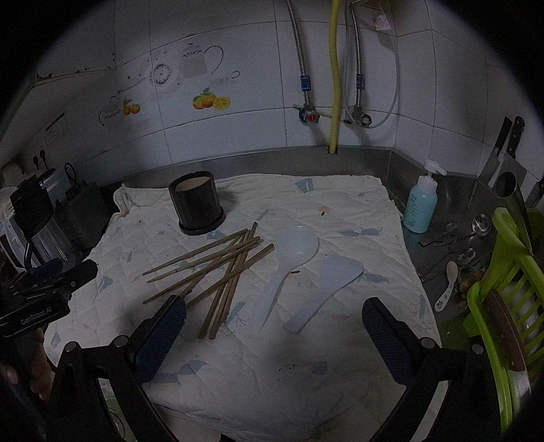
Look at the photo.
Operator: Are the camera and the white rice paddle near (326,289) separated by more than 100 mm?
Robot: Yes.
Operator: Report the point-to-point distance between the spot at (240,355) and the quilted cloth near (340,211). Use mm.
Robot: 361 mm.
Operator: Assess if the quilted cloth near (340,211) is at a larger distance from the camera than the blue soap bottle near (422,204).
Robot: Yes.
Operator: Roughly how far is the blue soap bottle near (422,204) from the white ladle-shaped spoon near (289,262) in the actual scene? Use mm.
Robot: 291 mm.
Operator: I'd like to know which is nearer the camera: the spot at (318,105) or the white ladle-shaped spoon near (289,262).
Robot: The white ladle-shaped spoon near (289,262).
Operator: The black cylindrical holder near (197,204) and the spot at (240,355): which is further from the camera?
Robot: The black cylindrical holder near (197,204).
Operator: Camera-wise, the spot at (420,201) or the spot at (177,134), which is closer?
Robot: The spot at (420,201).
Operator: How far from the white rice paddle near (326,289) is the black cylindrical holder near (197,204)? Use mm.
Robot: 282 mm.
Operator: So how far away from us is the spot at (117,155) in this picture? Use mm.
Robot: 485 mm.
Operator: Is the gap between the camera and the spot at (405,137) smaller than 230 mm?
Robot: No.
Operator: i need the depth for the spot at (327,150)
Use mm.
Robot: 504 mm.
